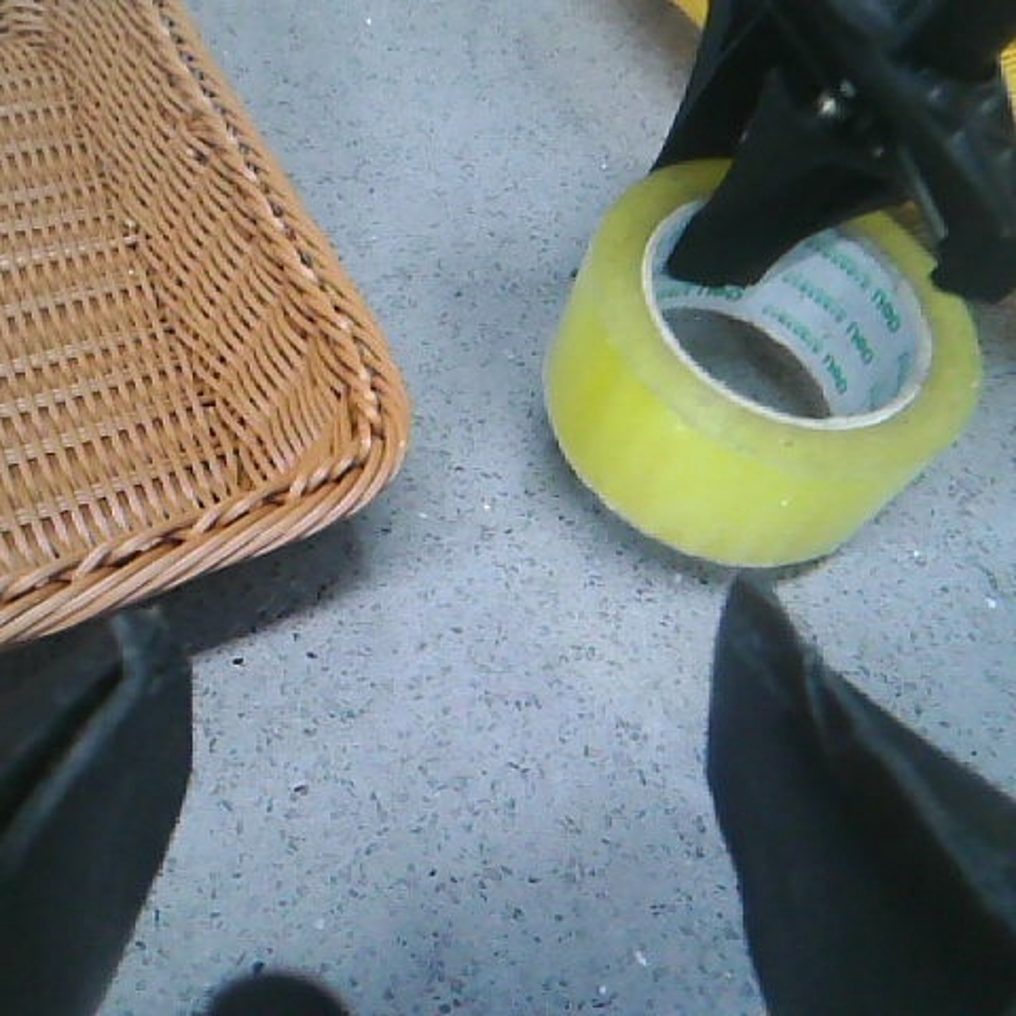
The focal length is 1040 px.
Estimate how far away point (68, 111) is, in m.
0.406
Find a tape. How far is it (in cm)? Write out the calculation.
Location: (724, 477)
Edges: (570, 302), (945, 446)
Size in pixels = √((945 − 570)² + (446 − 302)²) = 402 px
Actual size ≈ 10.4 cm
Distance from the camera = focal length × actual size / size in pixels = 1040 × 10.4 / 402 = 26.9 cm
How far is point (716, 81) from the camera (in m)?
0.278
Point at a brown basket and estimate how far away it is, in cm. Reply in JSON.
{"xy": [96, 371], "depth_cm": 32.8}
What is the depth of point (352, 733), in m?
0.276
